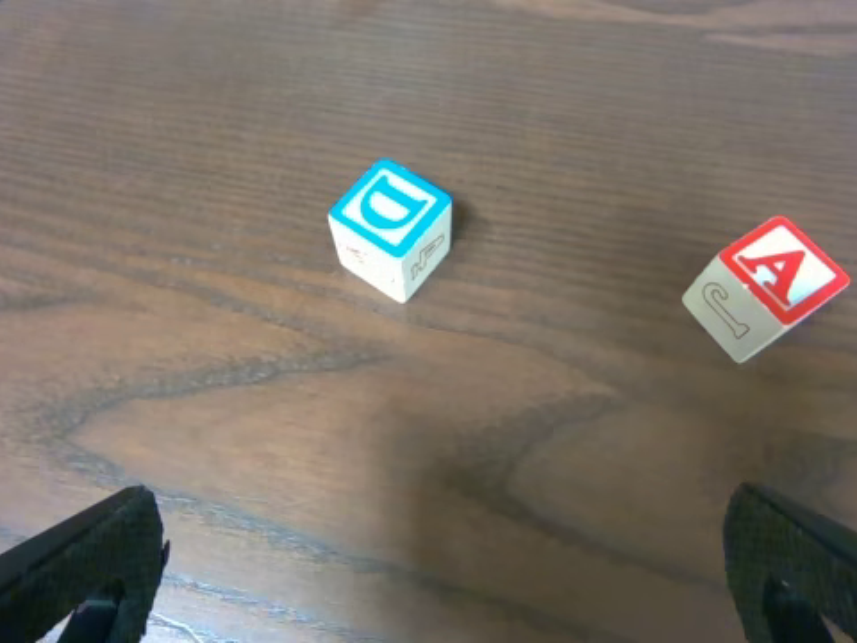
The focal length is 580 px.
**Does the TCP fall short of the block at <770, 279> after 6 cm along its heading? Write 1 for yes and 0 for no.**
1

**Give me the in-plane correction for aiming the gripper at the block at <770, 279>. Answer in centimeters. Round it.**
Right: 10 cm / up: 1 cm

